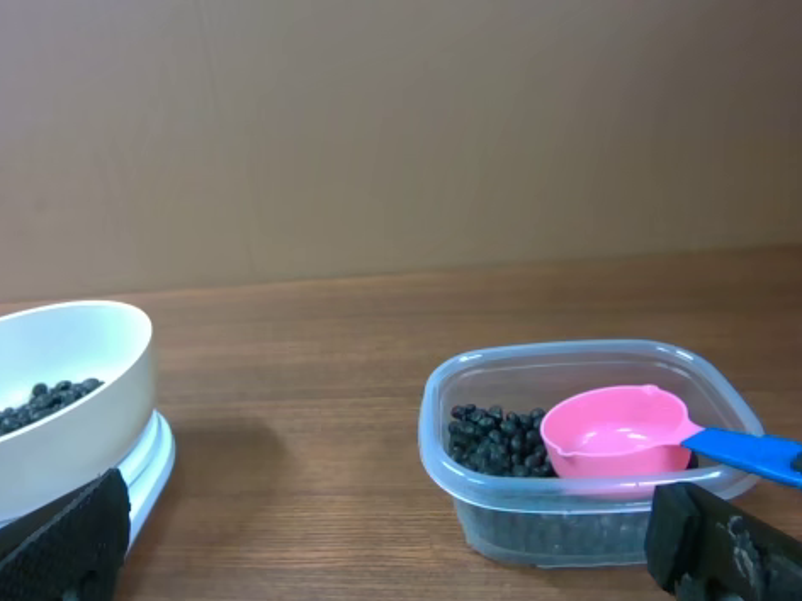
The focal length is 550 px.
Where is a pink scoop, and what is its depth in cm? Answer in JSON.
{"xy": [619, 430], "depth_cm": 29.4}
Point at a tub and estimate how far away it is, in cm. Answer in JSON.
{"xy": [556, 537], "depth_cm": 25.9}
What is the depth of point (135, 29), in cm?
53.7
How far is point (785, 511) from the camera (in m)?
0.29
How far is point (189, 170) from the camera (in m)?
0.60
